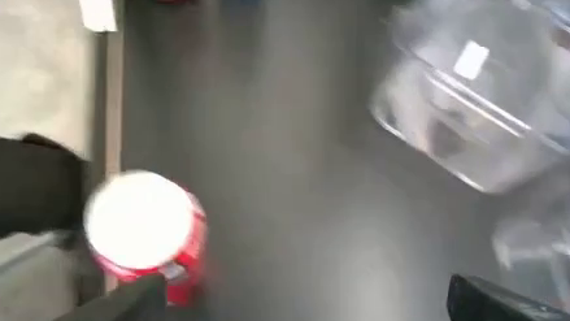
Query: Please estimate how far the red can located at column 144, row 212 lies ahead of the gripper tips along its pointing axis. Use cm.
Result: 12.1 cm
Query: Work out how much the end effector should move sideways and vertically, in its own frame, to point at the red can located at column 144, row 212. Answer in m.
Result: 0.078 m to the left, 0.022 m down
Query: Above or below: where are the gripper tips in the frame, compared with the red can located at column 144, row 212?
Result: below
